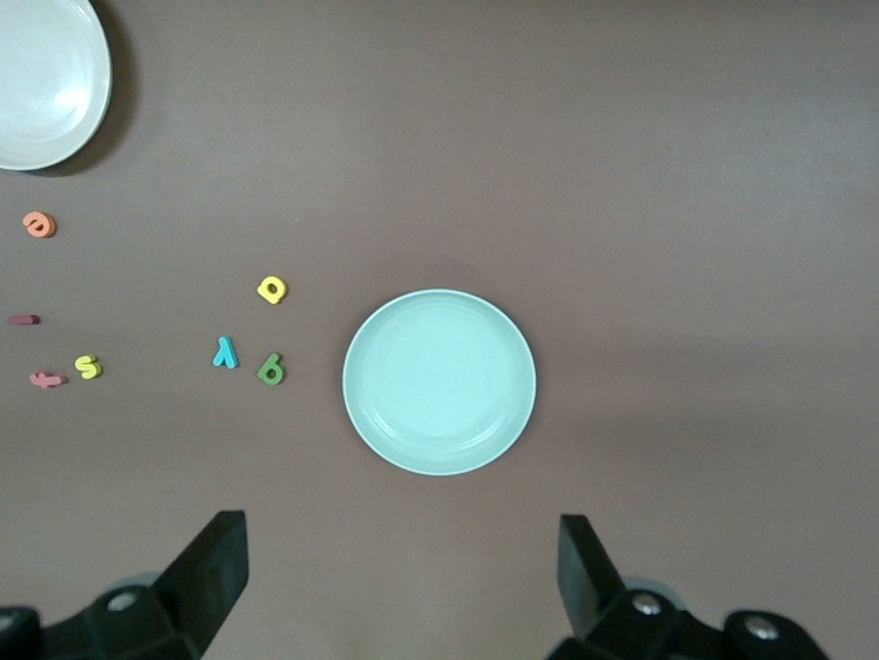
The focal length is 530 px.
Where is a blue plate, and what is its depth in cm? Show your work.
Location: (437, 377)
Edges: (344, 382), (534, 382)
Span in pixels = 534 - 344 = 190 px
Real span ≈ 19.6 cm
Depth = focal length * real span / span in pixels = 530 * 19.6 / 190 = 54.7 cm
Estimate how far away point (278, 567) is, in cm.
62.1
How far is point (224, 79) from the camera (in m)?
0.515
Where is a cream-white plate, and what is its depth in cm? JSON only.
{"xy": [56, 76], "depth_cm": 51.2}
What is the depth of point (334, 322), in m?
0.561
